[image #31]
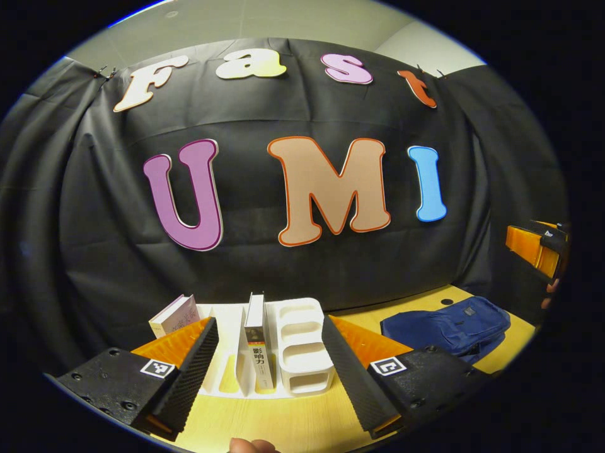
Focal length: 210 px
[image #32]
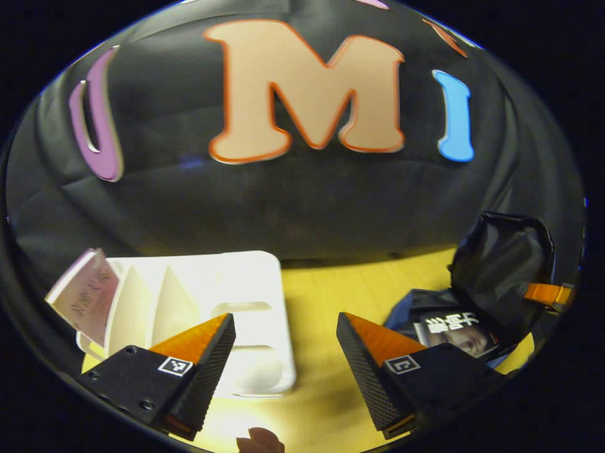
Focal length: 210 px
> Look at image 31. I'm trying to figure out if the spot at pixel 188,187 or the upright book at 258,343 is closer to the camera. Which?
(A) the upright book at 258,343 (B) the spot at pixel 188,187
(A) the upright book at 258,343
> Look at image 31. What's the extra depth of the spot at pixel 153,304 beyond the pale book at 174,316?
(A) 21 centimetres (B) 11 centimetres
(A) 21 centimetres
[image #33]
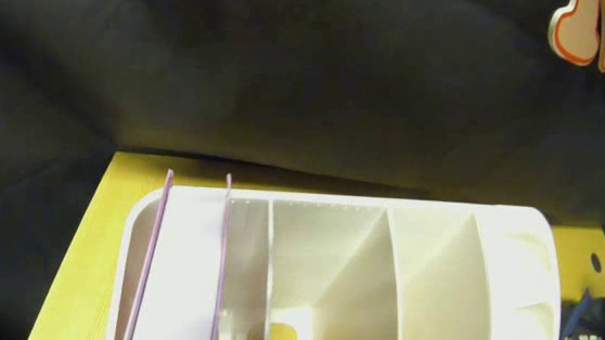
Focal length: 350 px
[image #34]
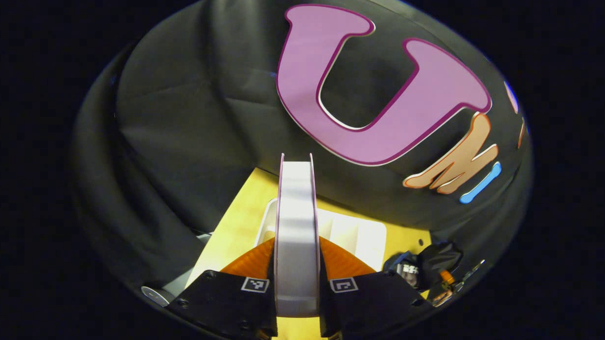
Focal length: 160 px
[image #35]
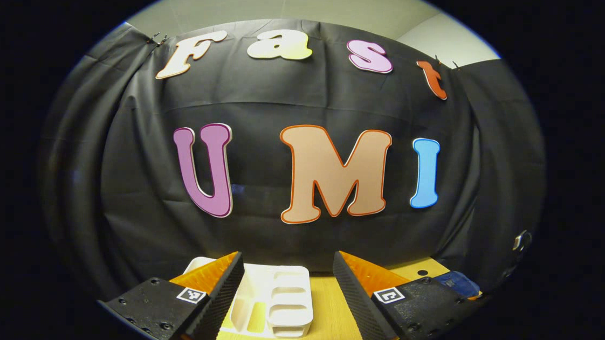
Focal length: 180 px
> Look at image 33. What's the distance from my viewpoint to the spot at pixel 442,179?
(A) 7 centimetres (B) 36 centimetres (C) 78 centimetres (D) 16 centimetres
(B) 36 centimetres
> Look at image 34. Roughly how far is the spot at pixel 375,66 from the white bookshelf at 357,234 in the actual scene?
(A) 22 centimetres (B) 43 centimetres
(B) 43 centimetres
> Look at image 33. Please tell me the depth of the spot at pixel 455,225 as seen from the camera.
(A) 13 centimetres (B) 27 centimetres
(B) 27 centimetres
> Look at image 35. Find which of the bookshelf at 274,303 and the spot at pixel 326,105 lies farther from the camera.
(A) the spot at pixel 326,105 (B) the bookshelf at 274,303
(A) the spot at pixel 326,105
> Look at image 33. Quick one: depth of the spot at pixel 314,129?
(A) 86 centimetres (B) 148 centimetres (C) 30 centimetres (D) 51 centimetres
(C) 30 centimetres
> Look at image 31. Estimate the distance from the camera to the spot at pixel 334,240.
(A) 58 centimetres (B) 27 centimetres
(A) 58 centimetres
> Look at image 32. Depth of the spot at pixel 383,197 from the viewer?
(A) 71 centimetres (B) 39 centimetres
(B) 39 centimetres
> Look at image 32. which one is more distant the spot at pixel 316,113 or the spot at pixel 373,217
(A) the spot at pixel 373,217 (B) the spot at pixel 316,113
(A) the spot at pixel 373,217
